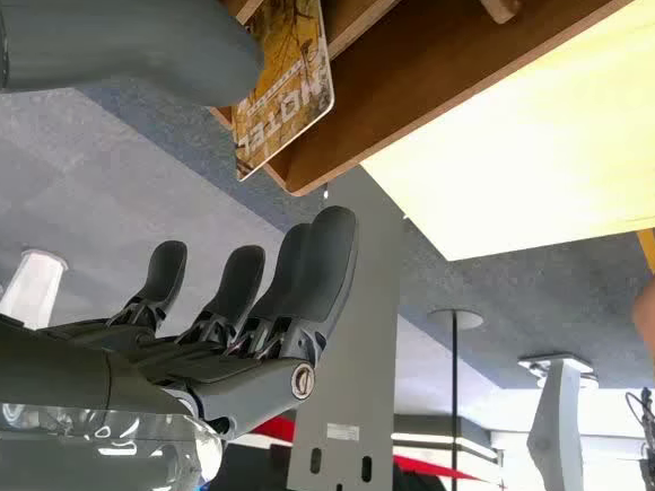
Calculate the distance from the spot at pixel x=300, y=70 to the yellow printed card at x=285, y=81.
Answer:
~0.3 in
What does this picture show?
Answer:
A dark robotic hand with its fingers extended is near a wooden shelf or box holding a yellow printed card, with a bright pale surface and a grey floor around it.
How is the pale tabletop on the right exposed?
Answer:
Very bright, nearly overexposed
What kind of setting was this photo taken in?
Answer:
It was taken indoors, in a room with a grey floor and robot equipment.
